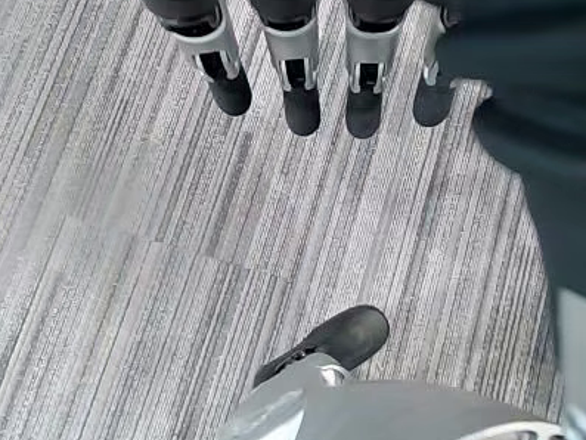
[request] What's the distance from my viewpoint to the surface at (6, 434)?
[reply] 575 mm
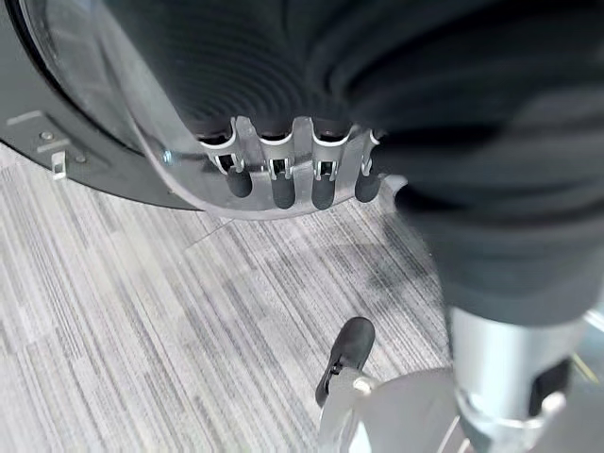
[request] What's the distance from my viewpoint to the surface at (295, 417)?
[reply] 534 mm
